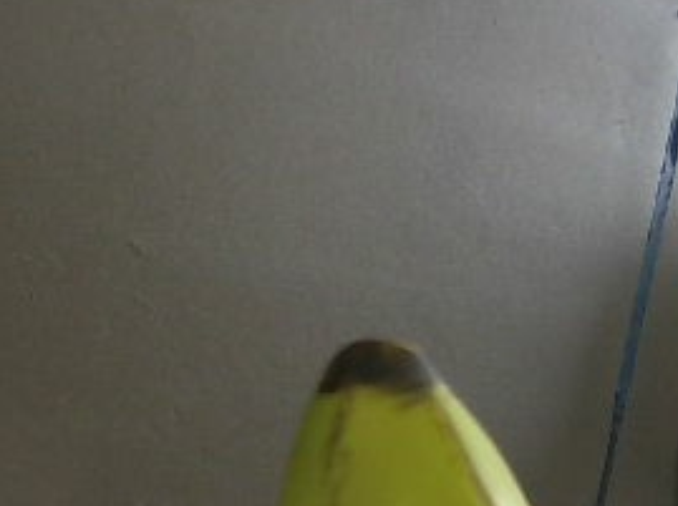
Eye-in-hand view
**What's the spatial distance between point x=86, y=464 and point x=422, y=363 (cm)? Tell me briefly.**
Straight line: 26.6 centimetres.

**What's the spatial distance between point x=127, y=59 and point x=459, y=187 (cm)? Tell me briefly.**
Straight line: 16.5 centimetres.

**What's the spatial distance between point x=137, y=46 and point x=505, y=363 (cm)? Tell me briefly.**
Straight line: 22.9 centimetres.

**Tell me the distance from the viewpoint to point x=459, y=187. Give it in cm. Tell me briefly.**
49.0 centimetres from the camera.

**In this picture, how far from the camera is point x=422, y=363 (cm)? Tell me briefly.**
Looks like 15.1 centimetres.

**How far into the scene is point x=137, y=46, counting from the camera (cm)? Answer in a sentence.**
That's 38.4 centimetres.

